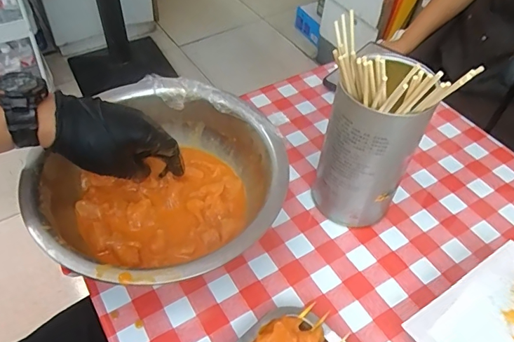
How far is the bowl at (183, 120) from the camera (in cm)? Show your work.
Edges: (19, 178), (290, 178)
True span ≈ 29.9 cm
Span in pixels = 290 − 19 = 271 px
Focal length ≈ 430 px
Depth = focal length × true span ÷ span in pixels = 430 × 29.9 ÷ 271 = 47.4 cm
